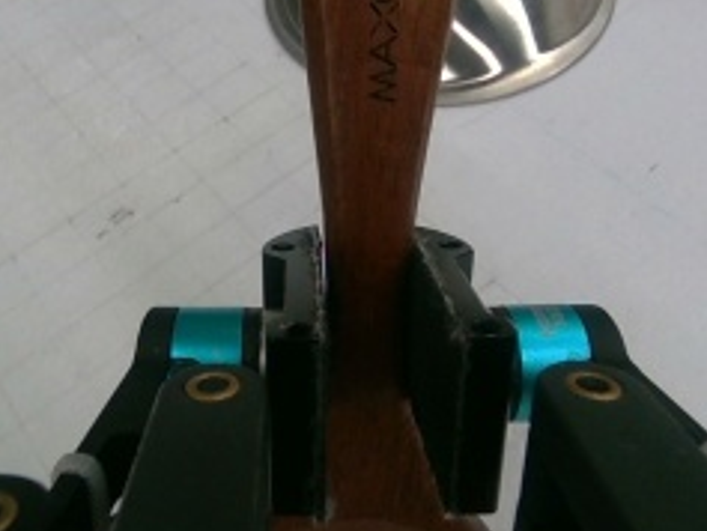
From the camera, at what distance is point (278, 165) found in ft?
0.773

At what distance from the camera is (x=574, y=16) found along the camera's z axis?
26.1 centimetres

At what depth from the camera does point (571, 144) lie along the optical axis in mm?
236

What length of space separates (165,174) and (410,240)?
16.8cm

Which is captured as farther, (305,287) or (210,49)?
(210,49)

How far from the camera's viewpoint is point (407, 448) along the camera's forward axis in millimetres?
95

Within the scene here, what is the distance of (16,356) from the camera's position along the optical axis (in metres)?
0.200

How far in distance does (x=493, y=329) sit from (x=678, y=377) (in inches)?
5.49

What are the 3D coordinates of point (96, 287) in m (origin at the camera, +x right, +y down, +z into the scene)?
(-0.087, 0.008, 0.212)

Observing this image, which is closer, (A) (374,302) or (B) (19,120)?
(A) (374,302)

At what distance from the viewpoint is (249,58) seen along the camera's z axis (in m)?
0.266

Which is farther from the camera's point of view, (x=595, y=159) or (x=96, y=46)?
(x=96, y=46)

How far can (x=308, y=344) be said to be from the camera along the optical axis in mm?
75

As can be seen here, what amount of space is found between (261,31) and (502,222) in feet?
0.442

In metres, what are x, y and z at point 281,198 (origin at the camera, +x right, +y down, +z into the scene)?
(-0.026, -0.024, 0.228)

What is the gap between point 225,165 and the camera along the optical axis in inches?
9.31

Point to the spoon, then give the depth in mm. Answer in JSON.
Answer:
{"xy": [377, 126], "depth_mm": 81}

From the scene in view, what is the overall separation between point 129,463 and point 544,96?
0.219 metres
